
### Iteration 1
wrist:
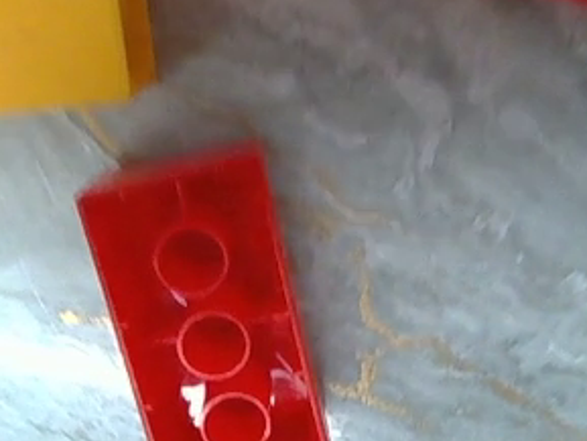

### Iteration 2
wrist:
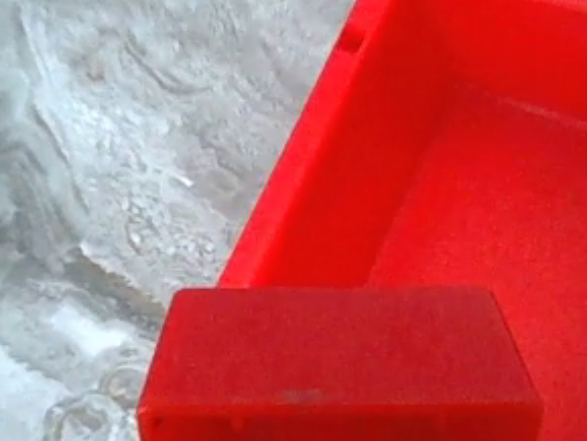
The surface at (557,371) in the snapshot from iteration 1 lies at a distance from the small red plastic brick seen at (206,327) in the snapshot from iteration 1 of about 0.078 m.
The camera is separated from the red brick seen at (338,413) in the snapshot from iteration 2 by 0.057 m.
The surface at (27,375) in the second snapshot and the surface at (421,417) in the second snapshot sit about 0.281 m from each other.
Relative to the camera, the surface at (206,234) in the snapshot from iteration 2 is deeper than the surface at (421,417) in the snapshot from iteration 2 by 0.242 m.
